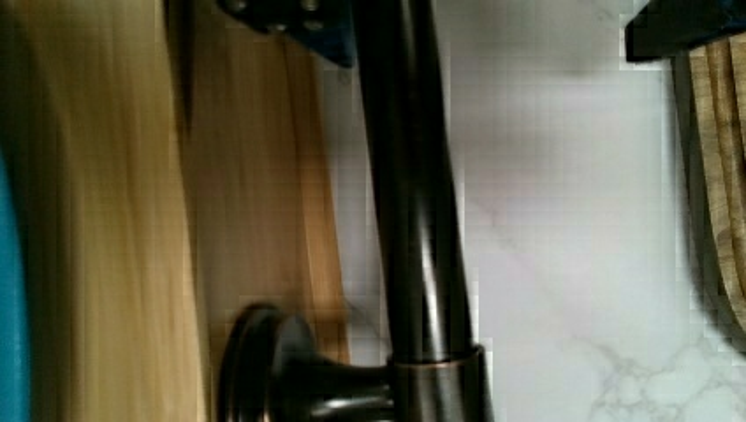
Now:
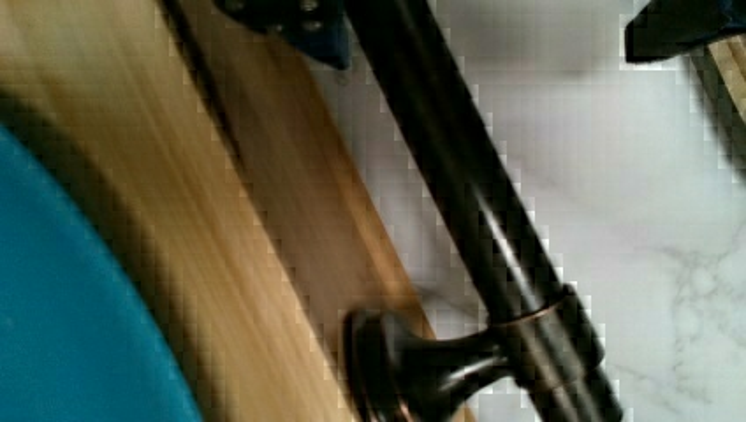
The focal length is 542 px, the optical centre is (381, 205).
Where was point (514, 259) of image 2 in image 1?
[435, 300]
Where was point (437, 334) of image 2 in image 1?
[352, 359]
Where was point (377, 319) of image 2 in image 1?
[278, 320]
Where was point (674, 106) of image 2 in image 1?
[654, 210]
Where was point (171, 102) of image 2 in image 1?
[131, 21]
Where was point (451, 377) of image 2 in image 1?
[330, 404]
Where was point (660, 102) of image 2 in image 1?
[641, 202]
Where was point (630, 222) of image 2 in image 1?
[577, 309]
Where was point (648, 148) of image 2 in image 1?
[616, 242]
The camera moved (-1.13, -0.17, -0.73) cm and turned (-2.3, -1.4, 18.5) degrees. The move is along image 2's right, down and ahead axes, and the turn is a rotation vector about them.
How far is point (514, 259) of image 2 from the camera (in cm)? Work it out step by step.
Same point in image 1: (435, 300)
Lens distortion: small
With the camera's turn undone = (435, 300) rotated by (2.3, 1.4, -18.5) degrees = (472, 254)
Disparity in x = 472 - 514 = -42 px
Pixels from centre = 472 - 381 = 91 px
Depth = (focal length · move right - pixels from centre · move ahead) / disparity = (542 · (-1.13) - 91 · (-0.73)) / (-42) = (-612.46 - (-66.43)) / (-42) = -546.03 / (-42) = 13.0 cm
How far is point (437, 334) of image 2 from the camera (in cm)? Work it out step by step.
Same point in image 1: (352, 359)
Lens distortion: small
With the camera's turn undone = (352, 359) rotated by (2.3, 1.4, -18.5) degrees = (412, 335)
Disparity in x = 412 - 437 = -25 px
Pixels from centre = 412 - 381 = 31 px
Depth = (focal length · move right - pixels from centre · move ahead) / disparity = (542 · (-1.13) - 31 · (-0.73)) / (-25) = (-612.46 - (-22.63)) / (-25) = -589.83 / (-25) = 23.6 cm
